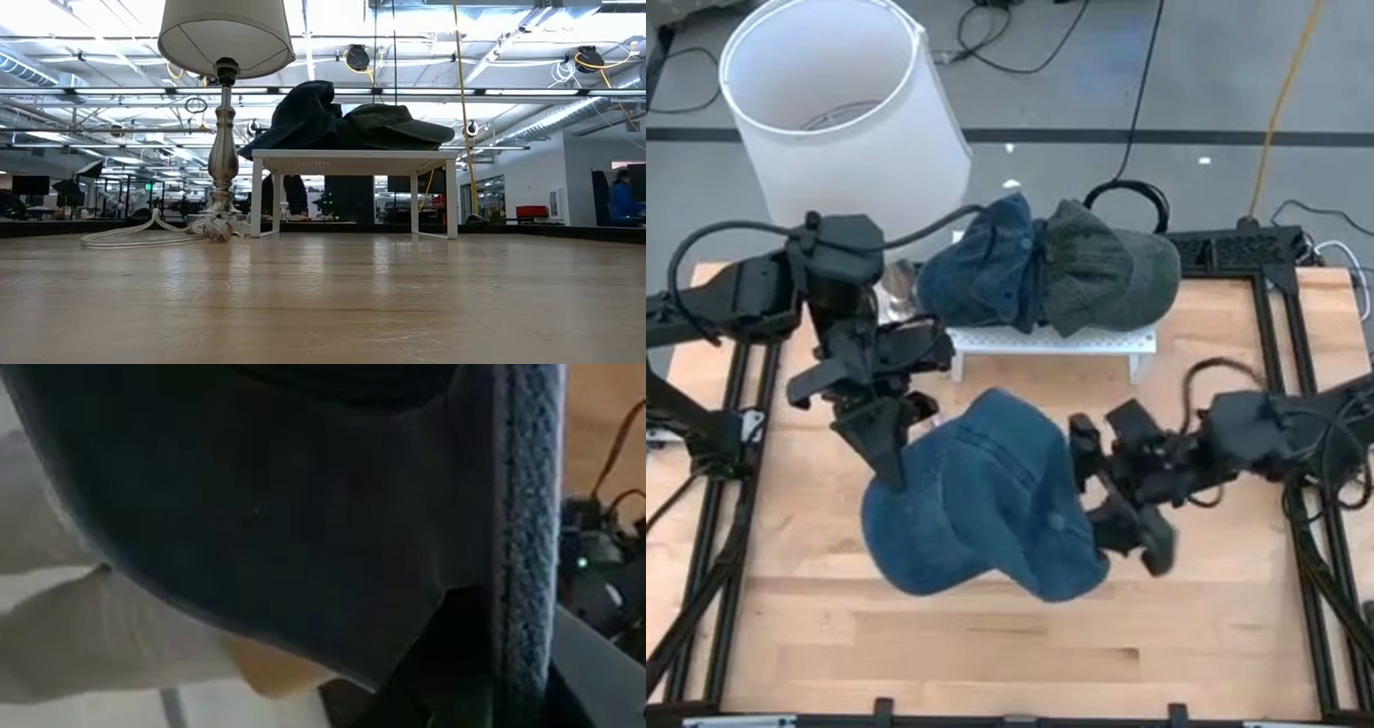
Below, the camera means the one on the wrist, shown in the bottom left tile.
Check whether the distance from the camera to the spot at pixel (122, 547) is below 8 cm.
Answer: No.
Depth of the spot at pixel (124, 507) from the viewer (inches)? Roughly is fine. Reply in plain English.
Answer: The camera is separated from the spot at pixel (124, 507) by 7 in.
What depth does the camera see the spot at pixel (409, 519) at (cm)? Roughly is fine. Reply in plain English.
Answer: The z-distance from the camera to the spot at pixel (409, 519) is 13 cm.
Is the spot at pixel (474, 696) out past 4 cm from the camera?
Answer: Yes.
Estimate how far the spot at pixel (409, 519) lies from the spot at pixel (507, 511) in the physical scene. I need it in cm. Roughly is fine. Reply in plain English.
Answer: distance from the spot at pixel (507, 511) to the spot at pixel (409, 519) is roughly 5 cm
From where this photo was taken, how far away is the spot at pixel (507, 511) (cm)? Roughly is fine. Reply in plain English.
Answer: The camera sees the spot at pixel (507, 511) at a depth of 8 cm.
